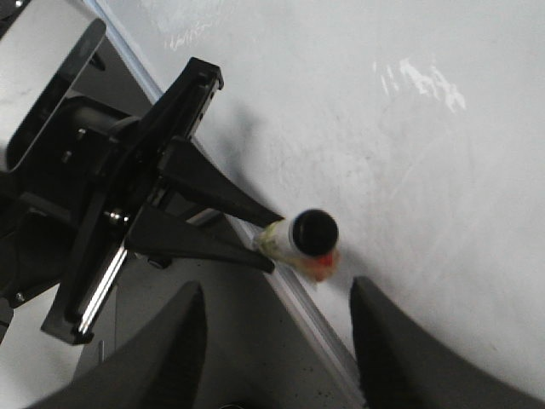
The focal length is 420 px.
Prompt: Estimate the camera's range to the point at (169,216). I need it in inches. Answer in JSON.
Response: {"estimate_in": 7.1}

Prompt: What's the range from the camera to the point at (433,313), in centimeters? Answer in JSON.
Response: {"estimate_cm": 20.6}

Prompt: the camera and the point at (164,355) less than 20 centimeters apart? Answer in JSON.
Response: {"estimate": true}

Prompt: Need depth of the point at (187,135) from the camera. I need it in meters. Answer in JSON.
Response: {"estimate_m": 0.220}

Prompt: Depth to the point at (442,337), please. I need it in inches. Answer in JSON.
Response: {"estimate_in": 7.9}

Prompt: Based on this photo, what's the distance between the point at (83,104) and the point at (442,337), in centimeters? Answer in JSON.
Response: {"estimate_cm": 20.1}

